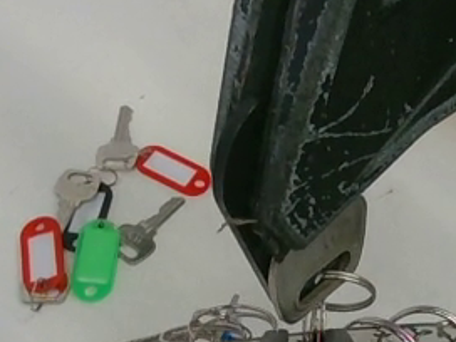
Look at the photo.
> With the origin at the small key at 139,243 and x increasing to the right in the image, is the red-tagged key at 46,280's x coordinate positive or negative?
Negative.
> If the small key at 139,243 is tapped gently on its left side as the camera sees it, so it shifts a bit, are the red-tagged key at 46,280 and the small key at 139,243 further apart or closer together afterwards?
Further apart.
